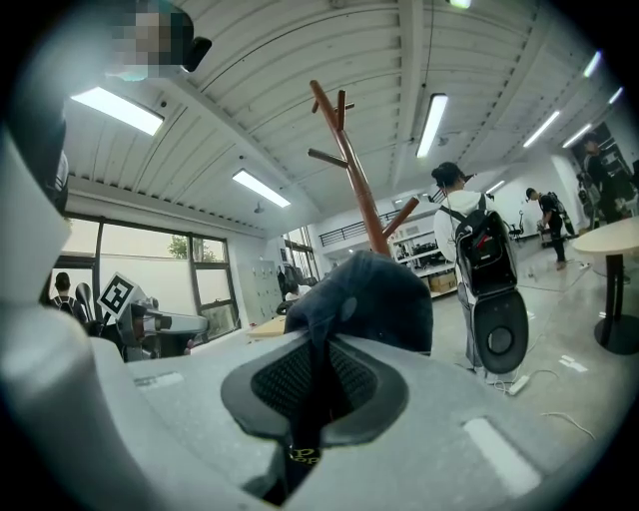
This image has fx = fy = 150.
the point at <205, 343> distance from the coat rack seen at <350, 166> ... 3.44 m
the point at <215, 229> distance from the point at <356, 230> ... 4.48 m
the point at <207, 134> distance from the point at <247, 251> ... 2.89 m
the point at <256, 124> distance from the point at <283, 305> ... 2.20 m
foreground pick, the point at <247, 251> vs the point at <207, 134> ... The point at <207, 134>
depth to the point at <256, 124> ... 1.31 m
